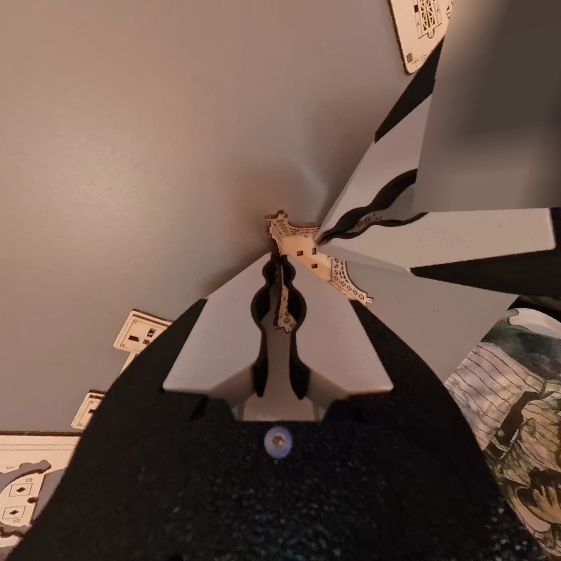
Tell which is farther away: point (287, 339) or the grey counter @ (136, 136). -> My answer is point (287, 339).
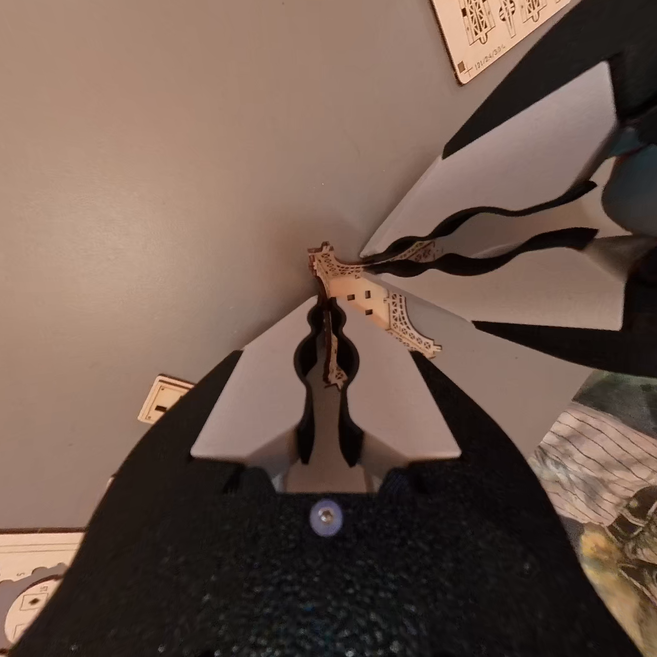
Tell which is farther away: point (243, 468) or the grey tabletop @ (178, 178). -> My answer is the grey tabletop @ (178, 178).
